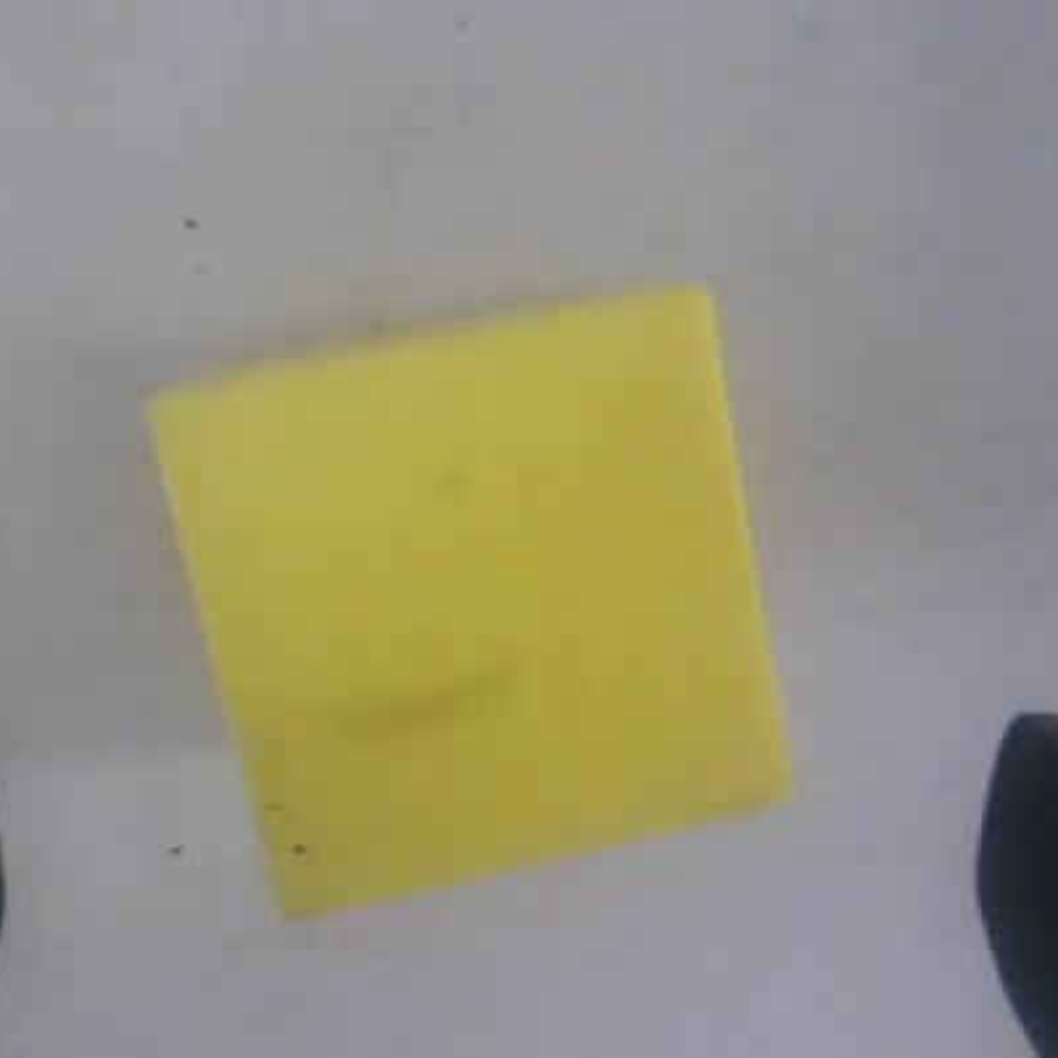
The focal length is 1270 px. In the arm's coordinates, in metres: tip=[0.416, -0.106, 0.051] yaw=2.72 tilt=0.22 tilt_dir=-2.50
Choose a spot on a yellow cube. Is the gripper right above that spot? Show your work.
Yellow cube: at (470, 555)
Where the gripper would land: (458, 819)
Error right in the picture ≈ 0.001 m
Error up in the picture ≈ 0.028 m
Picture right, in the arm's axes = (cos(yaw), sin(yaw)) = (cos(2.72), sin(2.72)) = (-0.912, 0.409)
Picture up, in the arm's axes = (-sin(yaw), cos(yaw)) = (-0.409, -0.912)
Move = error right × picture right + error up × picture up = 0.001 × (-0.912, 0.409) + 0.028 × (-0.409, -0.912) = (-0.012, -0.025) m
Goal = tip + move = (0.416, -0.106) + (-0.012, -0.025) = (0.404, -0.131) m
Length of the move = √((-0.012)² + (-0.025)²) = 0.028 m
Lined up (within 0.02 m)? 0.028 ≥ 0.02, so no
